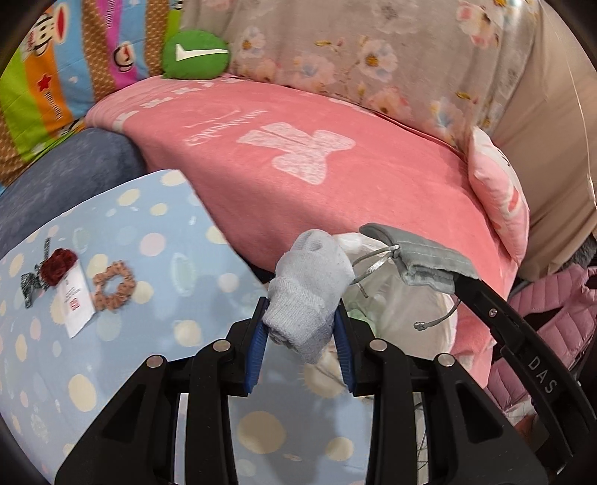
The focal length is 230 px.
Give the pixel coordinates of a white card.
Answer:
(76, 298)

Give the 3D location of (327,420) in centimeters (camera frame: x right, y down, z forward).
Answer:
(3.3, 20.6, 20.6)

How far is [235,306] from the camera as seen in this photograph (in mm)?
279

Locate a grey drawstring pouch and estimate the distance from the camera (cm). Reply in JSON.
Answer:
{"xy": [417, 257], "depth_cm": 12.1}

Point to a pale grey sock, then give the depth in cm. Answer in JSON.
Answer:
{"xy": [309, 291], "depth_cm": 10.3}

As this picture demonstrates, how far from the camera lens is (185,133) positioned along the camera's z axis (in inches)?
17.80

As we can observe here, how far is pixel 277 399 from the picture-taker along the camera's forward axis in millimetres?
215

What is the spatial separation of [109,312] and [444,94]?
3.647ft

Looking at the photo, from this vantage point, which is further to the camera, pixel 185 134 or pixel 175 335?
pixel 185 134

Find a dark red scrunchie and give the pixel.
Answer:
[56, 263]

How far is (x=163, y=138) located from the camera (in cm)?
45.4

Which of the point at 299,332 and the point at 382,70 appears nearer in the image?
the point at 299,332

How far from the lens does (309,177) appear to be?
0.42 meters

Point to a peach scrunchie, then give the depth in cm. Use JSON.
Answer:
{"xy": [111, 285], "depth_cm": 24.5}

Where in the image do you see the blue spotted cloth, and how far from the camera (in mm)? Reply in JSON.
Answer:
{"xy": [123, 358], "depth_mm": 193}

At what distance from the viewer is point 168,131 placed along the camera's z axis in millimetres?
458

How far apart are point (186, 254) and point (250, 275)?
0.10m

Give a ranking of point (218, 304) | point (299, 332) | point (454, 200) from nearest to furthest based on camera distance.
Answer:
point (299, 332)
point (218, 304)
point (454, 200)

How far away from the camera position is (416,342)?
347mm

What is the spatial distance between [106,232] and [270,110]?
1.863 ft

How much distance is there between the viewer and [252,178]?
407 mm

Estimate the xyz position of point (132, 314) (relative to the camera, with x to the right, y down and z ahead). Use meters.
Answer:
(-0.219, 0.095, 0.232)

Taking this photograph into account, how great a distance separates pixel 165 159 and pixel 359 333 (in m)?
0.59
